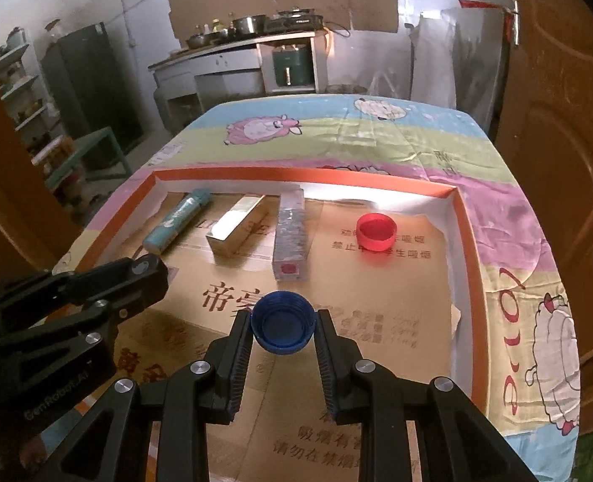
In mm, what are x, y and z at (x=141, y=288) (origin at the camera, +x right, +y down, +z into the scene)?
(-89, 26, 128)

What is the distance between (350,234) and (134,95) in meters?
2.908

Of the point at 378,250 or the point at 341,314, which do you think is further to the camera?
the point at 378,250

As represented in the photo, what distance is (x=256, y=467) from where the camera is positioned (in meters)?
0.096

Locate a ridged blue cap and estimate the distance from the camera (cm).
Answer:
(284, 322), 11.7 cm

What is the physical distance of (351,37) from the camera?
1.376 m

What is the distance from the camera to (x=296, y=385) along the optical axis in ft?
0.414

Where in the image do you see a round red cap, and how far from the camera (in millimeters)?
[376,232], 182 millimeters

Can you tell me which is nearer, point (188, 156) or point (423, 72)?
point (188, 156)

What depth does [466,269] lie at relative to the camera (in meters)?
0.142

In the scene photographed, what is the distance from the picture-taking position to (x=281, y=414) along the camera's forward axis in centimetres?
11.6

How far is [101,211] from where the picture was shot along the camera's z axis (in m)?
0.273

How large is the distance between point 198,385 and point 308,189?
7.10 inches

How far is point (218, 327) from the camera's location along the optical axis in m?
0.152

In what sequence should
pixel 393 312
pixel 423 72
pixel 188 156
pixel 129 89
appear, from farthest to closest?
pixel 129 89
pixel 423 72
pixel 188 156
pixel 393 312

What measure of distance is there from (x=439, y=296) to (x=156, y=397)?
163 mm

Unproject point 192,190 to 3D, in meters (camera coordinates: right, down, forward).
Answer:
(-0.109, -0.054, 0.255)

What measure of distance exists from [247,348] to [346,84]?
6.605ft

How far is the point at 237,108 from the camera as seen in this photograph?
0.460m
